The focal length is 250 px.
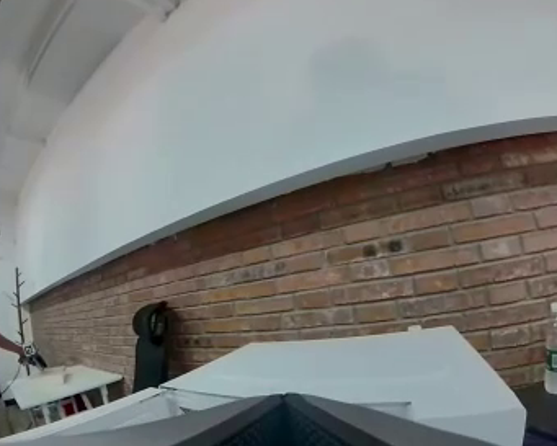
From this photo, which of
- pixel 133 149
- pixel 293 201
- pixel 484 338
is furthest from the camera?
pixel 133 149

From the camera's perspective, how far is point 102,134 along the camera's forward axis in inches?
53.39

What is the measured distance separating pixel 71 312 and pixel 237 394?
7.476 ft

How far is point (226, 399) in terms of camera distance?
0.819ft

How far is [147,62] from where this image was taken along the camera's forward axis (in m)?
1.23

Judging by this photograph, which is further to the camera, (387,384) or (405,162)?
(405,162)

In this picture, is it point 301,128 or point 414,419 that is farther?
point 301,128

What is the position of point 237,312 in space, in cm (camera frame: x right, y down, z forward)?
(-15.1, 32.1, 84.5)

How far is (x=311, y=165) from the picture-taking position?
2.140 feet

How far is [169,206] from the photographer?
903mm

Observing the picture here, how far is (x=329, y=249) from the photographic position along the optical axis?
2.385 feet

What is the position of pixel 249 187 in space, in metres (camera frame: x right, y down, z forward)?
(-0.086, -0.107, 0.736)

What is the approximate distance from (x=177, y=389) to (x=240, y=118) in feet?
2.53

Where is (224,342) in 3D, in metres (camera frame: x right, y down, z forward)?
(-0.211, 0.447, 0.853)

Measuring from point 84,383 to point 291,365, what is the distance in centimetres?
162.0

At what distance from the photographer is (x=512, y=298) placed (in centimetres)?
46.7

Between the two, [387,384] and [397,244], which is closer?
[387,384]

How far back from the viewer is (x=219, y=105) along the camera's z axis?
86.2 centimetres

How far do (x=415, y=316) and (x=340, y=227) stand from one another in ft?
1.08

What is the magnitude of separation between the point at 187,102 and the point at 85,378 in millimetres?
1748

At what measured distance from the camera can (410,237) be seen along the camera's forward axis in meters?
0.62

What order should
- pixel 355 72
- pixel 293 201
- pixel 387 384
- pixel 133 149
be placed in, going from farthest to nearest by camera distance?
pixel 133 149 > pixel 293 201 > pixel 355 72 > pixel 387 384

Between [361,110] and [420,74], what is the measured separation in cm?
18.5
